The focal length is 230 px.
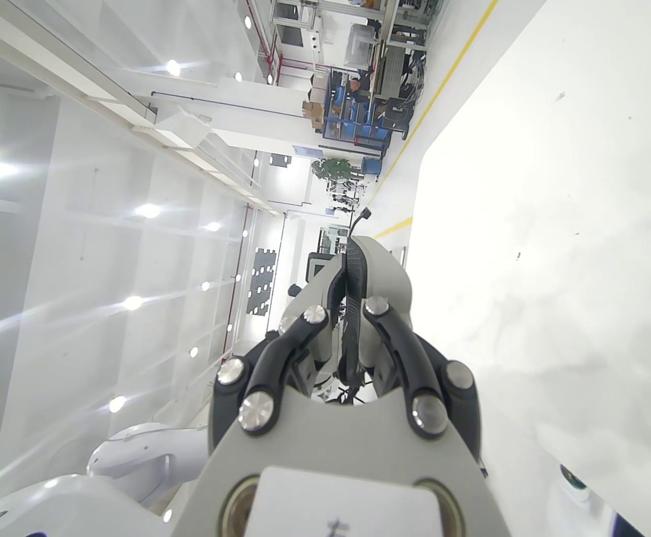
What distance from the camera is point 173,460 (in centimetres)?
42.5

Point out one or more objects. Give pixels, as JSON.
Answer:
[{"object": "zip tie", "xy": [363, 213]}]

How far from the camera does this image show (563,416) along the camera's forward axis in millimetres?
228

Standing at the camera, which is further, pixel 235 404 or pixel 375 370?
pixel 375 370

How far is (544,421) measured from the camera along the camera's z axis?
0.24m

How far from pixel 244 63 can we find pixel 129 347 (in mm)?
6930

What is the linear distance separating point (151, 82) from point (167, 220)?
269.6cm

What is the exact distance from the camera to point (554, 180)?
277 millimetres

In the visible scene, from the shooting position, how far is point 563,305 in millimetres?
245

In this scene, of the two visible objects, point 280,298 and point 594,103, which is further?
point 280,298

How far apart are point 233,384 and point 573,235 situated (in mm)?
336

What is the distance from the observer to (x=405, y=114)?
3702 millimetres

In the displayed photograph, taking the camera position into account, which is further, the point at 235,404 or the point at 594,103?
the point at 594,103

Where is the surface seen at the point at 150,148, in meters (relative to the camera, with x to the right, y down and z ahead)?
(-4.129, -2.177, 4.809)

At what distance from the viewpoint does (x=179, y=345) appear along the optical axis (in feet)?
18.23

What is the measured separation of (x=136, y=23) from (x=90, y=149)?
234.3 centimetres

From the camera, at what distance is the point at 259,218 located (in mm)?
8066

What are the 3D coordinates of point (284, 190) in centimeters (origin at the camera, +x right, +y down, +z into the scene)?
(-207.8, -206.0, 771.8)
